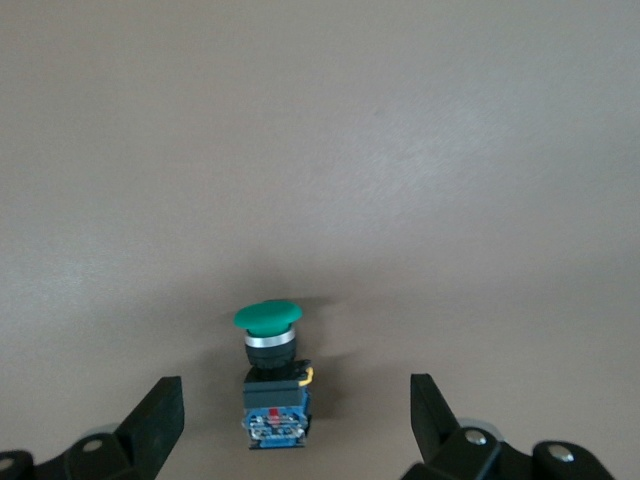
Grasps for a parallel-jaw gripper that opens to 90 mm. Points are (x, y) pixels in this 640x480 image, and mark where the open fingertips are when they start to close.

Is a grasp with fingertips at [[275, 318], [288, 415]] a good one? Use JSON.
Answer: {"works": false, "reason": "too_narrow"}

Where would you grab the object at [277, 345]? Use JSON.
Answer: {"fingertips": [[233, 370], [331, 364]]}

